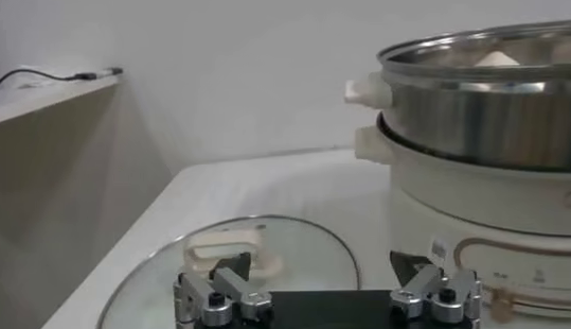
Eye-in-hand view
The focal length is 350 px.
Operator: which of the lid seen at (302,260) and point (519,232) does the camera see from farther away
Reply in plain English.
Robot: Ranking the lid seen at (302,260) and point (519,232) by depth, the farther comes out as the lid seen at (302,260).
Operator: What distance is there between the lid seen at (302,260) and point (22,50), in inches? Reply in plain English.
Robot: As the crow flies, the lid seen at (302,260) to point (22,50) is 27.7 in.
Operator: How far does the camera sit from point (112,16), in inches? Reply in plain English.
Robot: From the lens, point (112,16) is about 26.6 in away.
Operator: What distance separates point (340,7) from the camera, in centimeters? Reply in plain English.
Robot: The depth of point (340,7) is 62.9 cm.
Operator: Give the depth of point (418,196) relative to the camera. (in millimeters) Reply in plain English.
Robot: The distance from the camera to point (418,196) is 325 mm.
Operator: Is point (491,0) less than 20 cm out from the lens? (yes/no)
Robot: No.
